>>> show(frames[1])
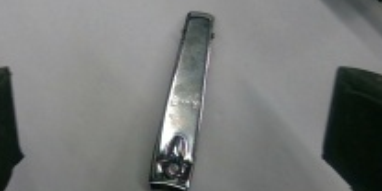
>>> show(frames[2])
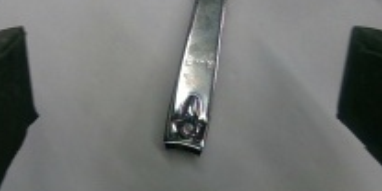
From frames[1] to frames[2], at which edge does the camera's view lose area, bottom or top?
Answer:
top
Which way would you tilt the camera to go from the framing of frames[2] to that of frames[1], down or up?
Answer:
up
